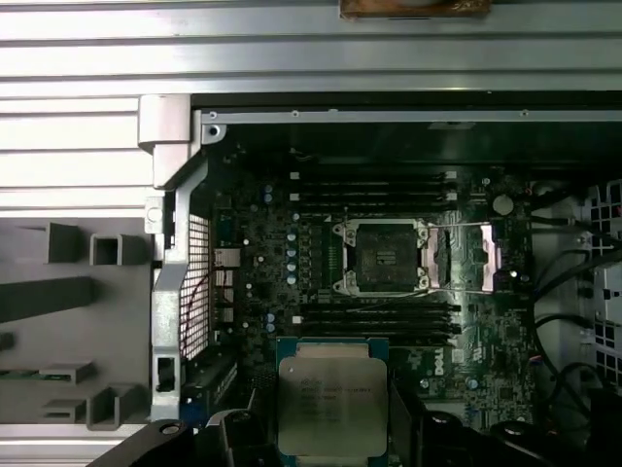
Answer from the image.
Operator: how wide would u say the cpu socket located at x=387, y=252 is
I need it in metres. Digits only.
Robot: 0.086
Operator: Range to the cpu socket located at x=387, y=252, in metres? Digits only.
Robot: 0.373
